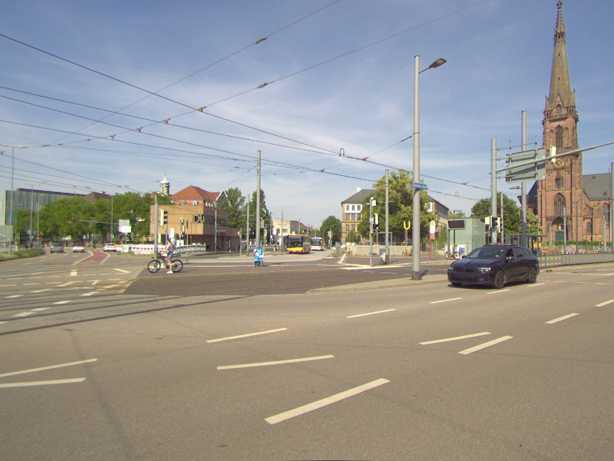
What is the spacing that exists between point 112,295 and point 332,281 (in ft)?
25.0

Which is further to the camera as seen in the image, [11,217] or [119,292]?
[11,217]

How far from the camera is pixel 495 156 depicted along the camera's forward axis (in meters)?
19.7

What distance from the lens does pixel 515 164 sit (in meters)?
19.0

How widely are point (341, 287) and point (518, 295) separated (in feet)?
17.4

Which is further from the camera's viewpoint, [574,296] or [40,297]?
[40,297]

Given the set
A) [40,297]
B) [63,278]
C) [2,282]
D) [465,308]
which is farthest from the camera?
[63,278]

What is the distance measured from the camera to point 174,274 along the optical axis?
17.6 m

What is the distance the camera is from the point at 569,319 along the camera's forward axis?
6803mm

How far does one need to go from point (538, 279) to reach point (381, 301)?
8834 mm

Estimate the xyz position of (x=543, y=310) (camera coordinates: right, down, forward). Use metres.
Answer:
(4.95, 1.61, 7.59)

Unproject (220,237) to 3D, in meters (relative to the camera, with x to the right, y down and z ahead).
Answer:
(-17.30, 1.45, 77.04)

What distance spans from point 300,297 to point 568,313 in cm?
636

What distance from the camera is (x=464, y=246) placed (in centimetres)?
3850

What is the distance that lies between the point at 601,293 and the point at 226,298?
34.4 feet

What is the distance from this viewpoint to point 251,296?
1089 centimetres

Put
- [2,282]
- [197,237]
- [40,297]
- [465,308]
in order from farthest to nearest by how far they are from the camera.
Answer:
[197,237] > [2,282] > [40,297] > [465,308]

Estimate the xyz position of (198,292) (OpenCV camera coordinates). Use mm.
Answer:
(-3373, 1847, 12037)

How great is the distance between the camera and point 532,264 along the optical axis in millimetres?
14384

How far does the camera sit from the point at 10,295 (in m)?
11.2

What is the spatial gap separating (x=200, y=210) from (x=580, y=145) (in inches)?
2229

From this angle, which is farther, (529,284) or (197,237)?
(197,237)

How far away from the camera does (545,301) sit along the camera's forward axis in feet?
29.3
